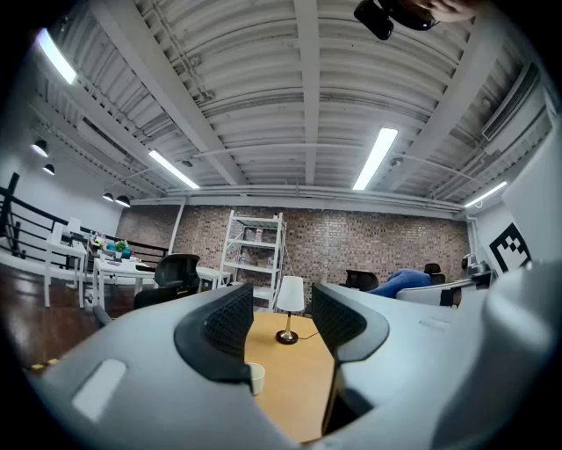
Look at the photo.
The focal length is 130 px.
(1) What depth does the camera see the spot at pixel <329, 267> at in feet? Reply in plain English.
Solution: Looks like 8.0 feet.
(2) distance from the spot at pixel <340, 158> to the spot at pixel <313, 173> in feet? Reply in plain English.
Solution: About 1.8 feet.
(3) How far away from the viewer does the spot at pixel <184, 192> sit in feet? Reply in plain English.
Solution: Roughly 10.5 feet.
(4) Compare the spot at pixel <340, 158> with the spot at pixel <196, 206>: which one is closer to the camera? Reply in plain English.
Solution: The spot at pixel <340, 158>, I think.
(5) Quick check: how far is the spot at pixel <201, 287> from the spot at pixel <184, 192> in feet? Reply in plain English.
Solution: Somewhere around 8.4 feet.
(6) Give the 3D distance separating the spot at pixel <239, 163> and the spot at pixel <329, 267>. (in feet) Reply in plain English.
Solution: I'd say 9.0 feet.
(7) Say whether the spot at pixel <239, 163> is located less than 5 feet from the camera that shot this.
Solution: No
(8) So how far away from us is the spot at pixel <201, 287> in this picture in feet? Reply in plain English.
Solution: Approximately 8.4 feet.
